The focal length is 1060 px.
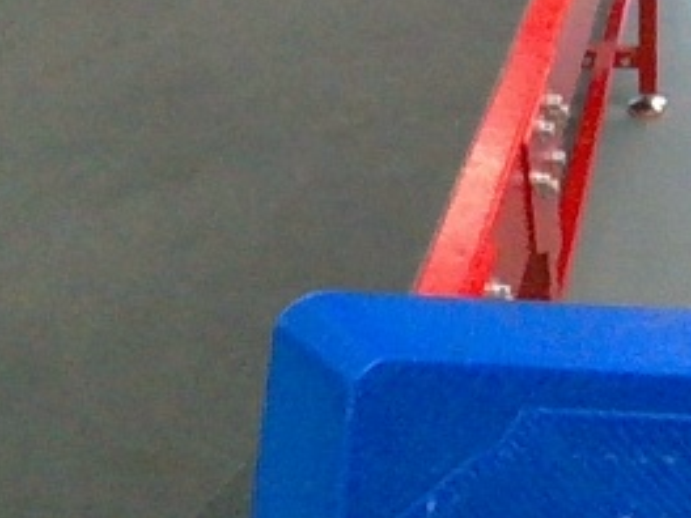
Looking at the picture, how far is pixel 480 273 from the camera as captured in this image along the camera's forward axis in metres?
0.604

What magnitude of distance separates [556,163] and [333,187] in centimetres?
17.8

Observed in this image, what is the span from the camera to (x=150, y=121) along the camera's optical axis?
83.3 centimetres

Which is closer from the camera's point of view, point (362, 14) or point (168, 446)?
point (168, 446)

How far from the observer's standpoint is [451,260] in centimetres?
61.3

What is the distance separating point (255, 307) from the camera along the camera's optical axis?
1.983 ft

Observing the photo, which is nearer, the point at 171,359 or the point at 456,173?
the point at 171,359

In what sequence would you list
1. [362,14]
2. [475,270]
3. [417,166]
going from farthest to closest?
[362,14], [417,166], [475,270]

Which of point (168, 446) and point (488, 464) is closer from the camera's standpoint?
point (488, 464)

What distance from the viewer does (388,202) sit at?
677 millimetres

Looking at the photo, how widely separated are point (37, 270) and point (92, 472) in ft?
0.643

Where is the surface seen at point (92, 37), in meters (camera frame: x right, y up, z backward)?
(-0.230, 0.205, -0.994)

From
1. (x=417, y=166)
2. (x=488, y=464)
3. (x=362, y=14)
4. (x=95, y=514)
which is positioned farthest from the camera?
(x=362, y=14)

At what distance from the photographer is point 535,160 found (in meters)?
0.755

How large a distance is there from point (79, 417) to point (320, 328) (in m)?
0.503

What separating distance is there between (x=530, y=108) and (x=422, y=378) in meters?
0.717

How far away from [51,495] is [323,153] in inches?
12.71

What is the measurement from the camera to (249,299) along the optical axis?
61.3 centimetres

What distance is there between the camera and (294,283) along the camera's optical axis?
0.620 meters

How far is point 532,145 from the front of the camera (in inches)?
29.26

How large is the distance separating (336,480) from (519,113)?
0.712 m

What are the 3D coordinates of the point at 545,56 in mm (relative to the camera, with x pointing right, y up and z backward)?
(160, 163, -826)

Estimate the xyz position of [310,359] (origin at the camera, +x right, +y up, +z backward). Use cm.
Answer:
(-0.2, -0.6, -6.8)
